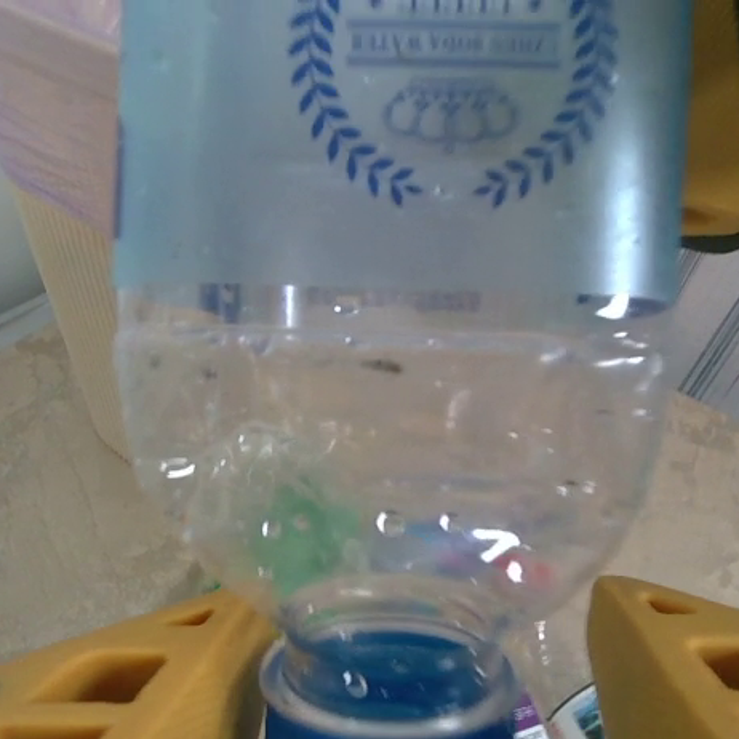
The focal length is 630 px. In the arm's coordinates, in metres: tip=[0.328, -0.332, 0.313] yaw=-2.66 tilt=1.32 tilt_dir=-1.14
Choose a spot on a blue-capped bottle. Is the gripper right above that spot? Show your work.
Blue-capped bottle: at (402, 208)
Where the gripper would land: (424, 607)
Gap right in the image ≈ -0.013 m
Gap up in the image ≈ 0.012 m
Image right, in the arm's axes = (cos(yaw), sin(yaw)) = (cos(-2.66), sin(-2.66)) = (-0.886, -0.463)
Image up, in the arm's axes = (-sin(yaw), cos(yaw)) = (0.463, -0.886)
Move = gap right × image right + gap up × image up = -0.013 × (-0.886, -0.463) + 0.012 × (0.463, -0.886) = (0.017, -0.005) m
Goal = tip + move = (0.328, -0.332) + (0.017, -0.005) = (0.345, -0.337) m
Length of the move = √(0.017² + (-0.005)²) = 0.018 m
Lined up (within 0.02 m)? 0.018 < 0.02, so yes
